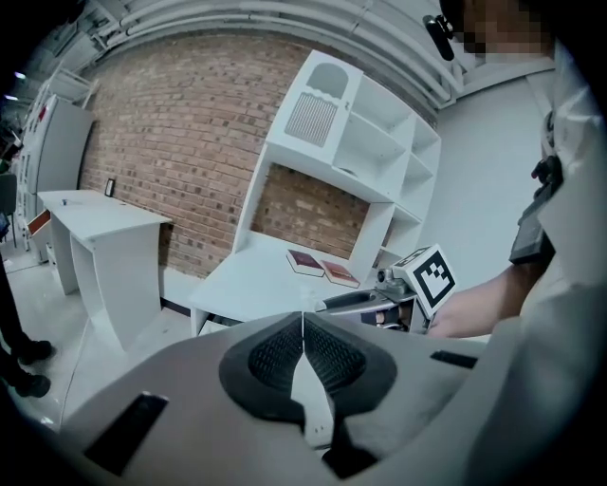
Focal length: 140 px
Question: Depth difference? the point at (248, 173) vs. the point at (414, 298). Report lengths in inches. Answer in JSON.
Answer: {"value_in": 27.0}

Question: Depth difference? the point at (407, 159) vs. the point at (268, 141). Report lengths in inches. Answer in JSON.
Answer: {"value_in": 5.0}

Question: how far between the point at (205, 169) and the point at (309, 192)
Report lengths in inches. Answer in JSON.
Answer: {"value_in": 27.4}

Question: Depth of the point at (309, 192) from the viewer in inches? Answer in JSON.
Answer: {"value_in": 35.4}

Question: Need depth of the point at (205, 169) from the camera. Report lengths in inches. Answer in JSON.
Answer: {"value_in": 29.7}

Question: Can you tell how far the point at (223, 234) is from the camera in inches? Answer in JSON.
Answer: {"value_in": 34.4}

